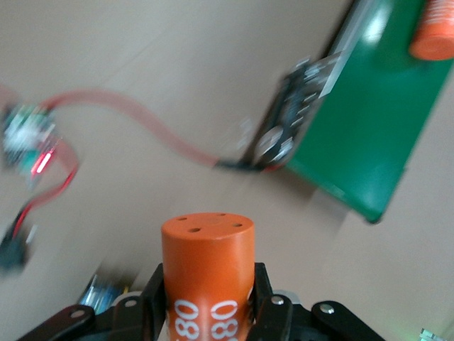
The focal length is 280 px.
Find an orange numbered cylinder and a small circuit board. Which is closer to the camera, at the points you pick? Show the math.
Orange numbered cylinder: pixel (207, 263), depth ≈ 11.5 cm
Small circuit board: pixel (28, 138), depth ≈ 24.1 cm
Compare the depths: 11.5 < 24.1
Answer: orange numbered cylinder
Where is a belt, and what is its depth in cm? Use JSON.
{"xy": [369, 120], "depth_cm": 30.7}
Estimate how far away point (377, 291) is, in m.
0.442
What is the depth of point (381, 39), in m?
0.301
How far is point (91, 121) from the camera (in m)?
0.267
